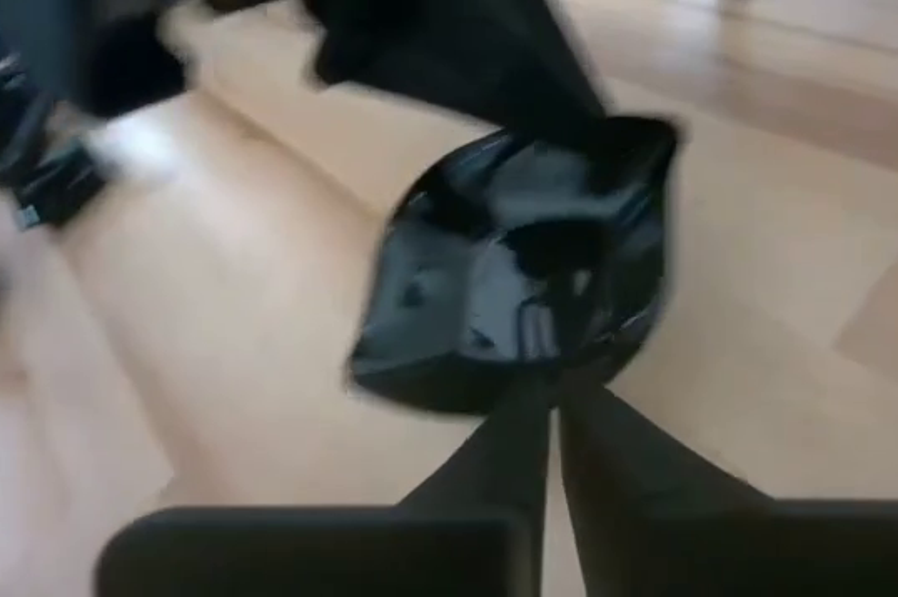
The lateral and vertical move bringing the gripper in line with the glossy black teardrop plate at (516, 290) is 7 millimetres to the left and 10 millimetres up.
Along where the gripper points, the separation between its tips and the glossy black teardrop plate at (516, 290) is 32 millimetres.
